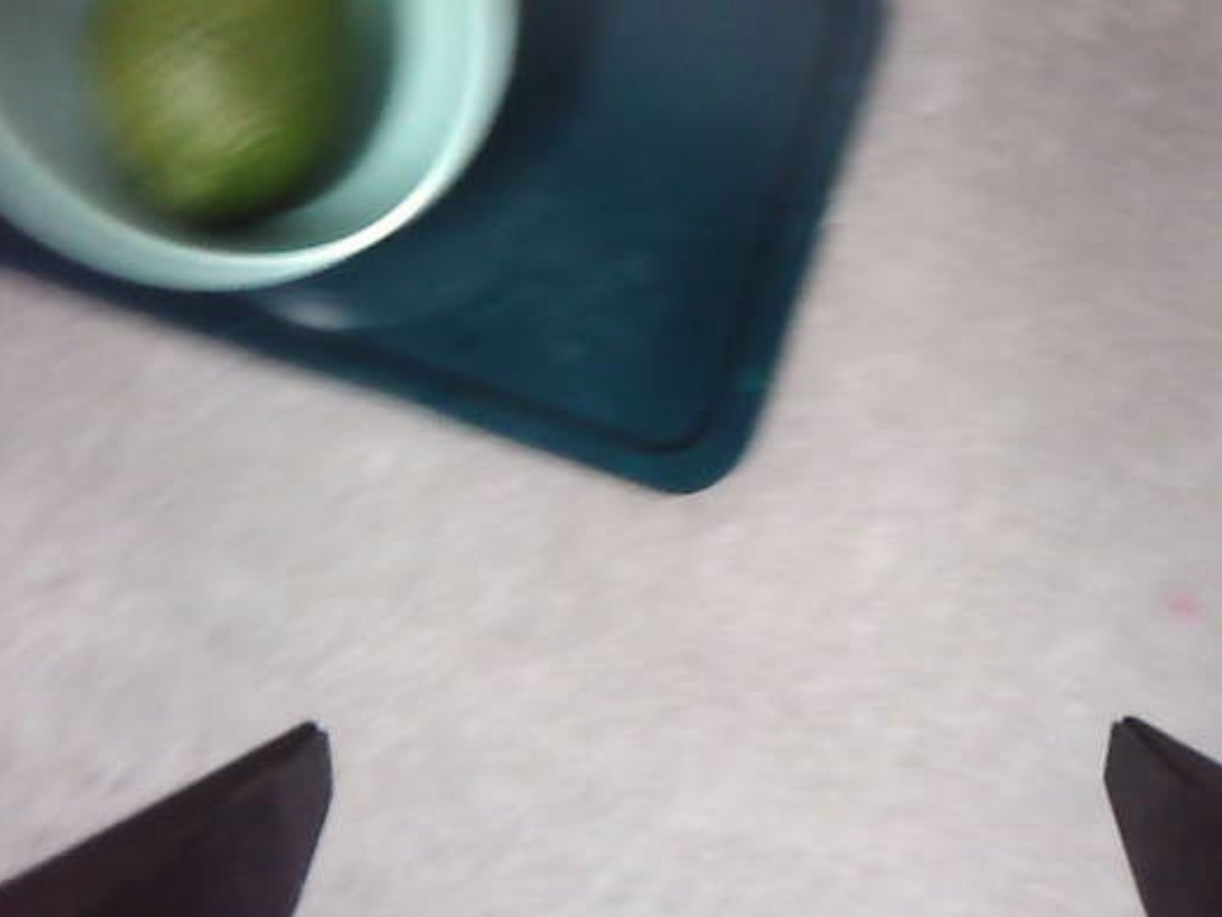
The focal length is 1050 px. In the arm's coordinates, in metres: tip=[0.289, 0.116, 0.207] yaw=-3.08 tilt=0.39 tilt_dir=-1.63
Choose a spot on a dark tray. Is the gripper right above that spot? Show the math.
Dark tray: at (587, 306)
Going straight down, the gripper lands at: (684, 609)
Error right in the image ≈ -0.029 m
Error up in the image ≈ 0.086 m
Image right, in the arm's axes = (cos(yaw), sin(yaw)) = (cos(-3.08), sin(-3.08)) = (-0.998, -0.062)
Image up, in the arm's axes = (-sin(yaw), cos(yaw)) = (0.062, -0.998)
Move = error right × image right + error up × image up = -0.029 × (-0.998, -0.062) + 0.086 × (0.062, -0.998) = (0.034, -0.084) m
Goal = tip + move = (0.289, 0.116) + (0.034, -0.084) = (0.323, 0.032) m
Length of the move = √(0.034² + (-0.084)²) = 0.091 m
Lined up (within 0.02 m)? 0.091 ≥ 0.02, so no
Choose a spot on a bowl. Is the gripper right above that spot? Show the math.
Bowl: at (430, 1)
Going straight down, the gripper lands at: (684, 609)
Error right in the image ≈ -0.063 m
Error up in the image ≈ 0.148 m
Image right, in the arm's axes = (cos(yaw), sin(yaw)) = (cos(-3.08), sin(-3.08)) = (-0.998, -0.062)
Image up, in the arm's axes = (-sin(yaw), cos(yaw)) = (0.062, -0.998)
Move = error right × image right + error up × image up = -0.063 × (-0.998, -0.062) + 0.148 × (0.062, -0.998) = (0.072, -0.144) m
Goal = tip + move = (0.289, 0.116) + (0.072, -0.144) = (0.361, -0.028) m
Length of the move = √(0.072² + (-0.144)²) = 0.161 m
Lined up (within 0.02 m)? 0.161 ≥ 0.02, so no
